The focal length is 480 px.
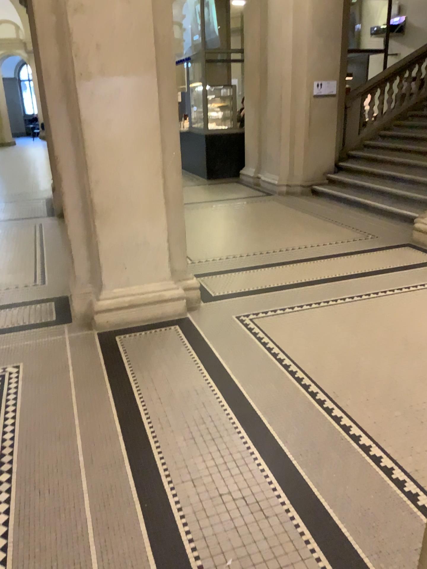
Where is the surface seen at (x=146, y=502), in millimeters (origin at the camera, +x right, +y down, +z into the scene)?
(-274, 933, 1978)

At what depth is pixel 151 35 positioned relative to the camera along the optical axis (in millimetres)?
3092

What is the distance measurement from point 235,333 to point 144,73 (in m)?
1.87

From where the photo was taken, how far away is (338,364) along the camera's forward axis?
9.62 feet

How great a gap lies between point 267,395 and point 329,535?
3.06ft

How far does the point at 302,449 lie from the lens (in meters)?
2.24

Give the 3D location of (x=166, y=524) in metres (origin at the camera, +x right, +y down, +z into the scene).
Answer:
(-0.18, 0.97, 1.87)

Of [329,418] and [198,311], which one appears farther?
[198,311]

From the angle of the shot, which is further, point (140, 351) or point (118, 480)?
point (140, 351)

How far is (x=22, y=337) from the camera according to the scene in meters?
3.43

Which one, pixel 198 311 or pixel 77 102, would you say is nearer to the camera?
pixel 77 102

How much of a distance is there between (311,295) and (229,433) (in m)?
1.86

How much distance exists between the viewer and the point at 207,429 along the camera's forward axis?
7.92 feet

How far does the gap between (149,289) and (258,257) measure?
4.86 feet

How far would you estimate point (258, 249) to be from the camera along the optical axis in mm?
4938

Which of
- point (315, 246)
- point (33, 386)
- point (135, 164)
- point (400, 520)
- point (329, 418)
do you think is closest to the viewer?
point (400, 520)

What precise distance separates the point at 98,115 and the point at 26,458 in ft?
7.05

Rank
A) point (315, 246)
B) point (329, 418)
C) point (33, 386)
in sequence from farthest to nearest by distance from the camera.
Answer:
point (315, 246) > point (33, 386) > point (329, 418)

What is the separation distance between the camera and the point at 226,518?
1.90m

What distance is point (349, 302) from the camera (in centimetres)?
382

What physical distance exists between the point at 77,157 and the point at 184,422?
1960mm

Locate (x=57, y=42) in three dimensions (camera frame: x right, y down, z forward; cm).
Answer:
(-100, -152, 306)

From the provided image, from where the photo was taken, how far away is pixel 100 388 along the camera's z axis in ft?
9.13
